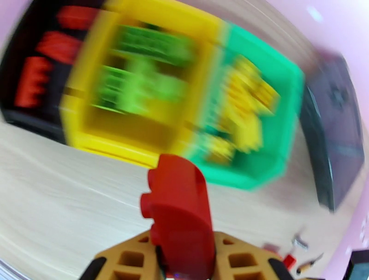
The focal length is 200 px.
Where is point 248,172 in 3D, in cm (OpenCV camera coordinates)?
(8.8, 4.0, 26.2)

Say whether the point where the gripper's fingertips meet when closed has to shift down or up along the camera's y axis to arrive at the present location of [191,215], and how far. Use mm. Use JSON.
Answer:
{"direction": "up", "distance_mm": 27}

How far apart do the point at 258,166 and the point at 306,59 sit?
260 millimetres

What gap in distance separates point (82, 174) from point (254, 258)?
0.23 metres

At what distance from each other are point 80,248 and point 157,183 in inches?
10.78

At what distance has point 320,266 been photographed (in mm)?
450

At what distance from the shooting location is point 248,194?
296 mm

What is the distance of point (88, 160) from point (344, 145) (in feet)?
1.50

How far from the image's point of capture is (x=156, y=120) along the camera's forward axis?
0.793 feet

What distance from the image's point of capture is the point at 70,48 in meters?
0.18

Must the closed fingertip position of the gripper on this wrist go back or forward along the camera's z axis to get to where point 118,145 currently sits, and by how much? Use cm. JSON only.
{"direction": "forward", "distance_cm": 10.2}

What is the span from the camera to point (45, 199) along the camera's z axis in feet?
0.69

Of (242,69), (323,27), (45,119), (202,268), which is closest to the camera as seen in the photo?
(202,268)

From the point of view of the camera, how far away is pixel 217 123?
23.7 cm

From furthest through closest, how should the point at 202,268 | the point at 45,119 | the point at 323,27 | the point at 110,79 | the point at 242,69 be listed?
the point at 323,27, the point at 242,69, the point at 110,79, the point at 45,119, the point at 202,268

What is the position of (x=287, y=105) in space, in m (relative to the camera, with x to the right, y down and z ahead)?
(0.129, -0.048, 0.218)

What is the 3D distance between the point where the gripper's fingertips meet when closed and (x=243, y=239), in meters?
0.27

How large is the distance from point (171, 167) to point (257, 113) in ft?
0.68

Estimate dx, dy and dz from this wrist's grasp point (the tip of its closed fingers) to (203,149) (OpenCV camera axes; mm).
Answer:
(15, -43, 91)

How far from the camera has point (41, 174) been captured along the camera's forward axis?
20.7 cm

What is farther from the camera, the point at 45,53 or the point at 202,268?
the point at 45,53

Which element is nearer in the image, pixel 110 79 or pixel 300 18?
pixel 110 79

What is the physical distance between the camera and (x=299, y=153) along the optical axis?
0.32m

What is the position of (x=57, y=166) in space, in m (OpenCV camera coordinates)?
(-0.172, 0.030, 0.213)

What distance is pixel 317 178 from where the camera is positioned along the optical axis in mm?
334

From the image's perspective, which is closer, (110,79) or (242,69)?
(110,79)

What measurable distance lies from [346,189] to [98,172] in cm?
49.8
